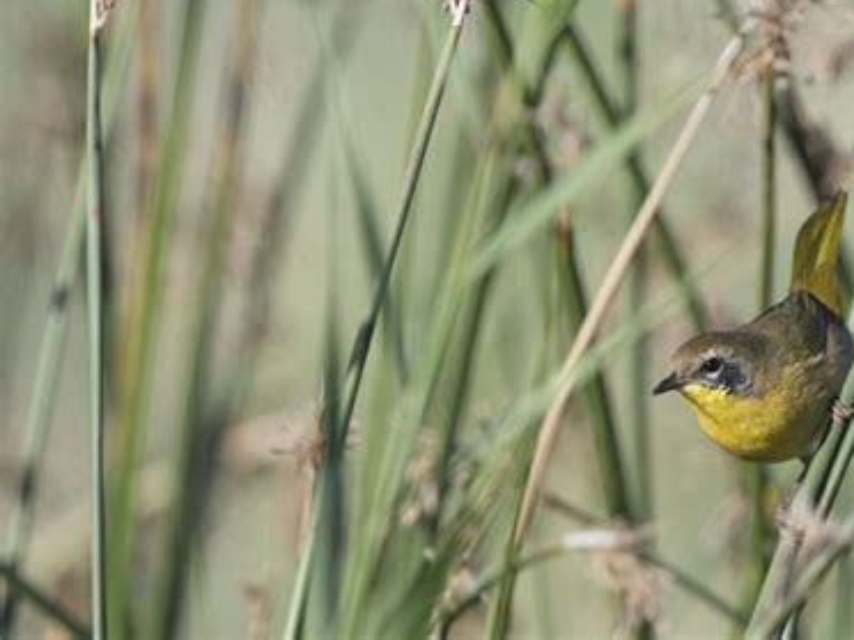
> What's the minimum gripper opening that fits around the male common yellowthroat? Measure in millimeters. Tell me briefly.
47 mm or so.
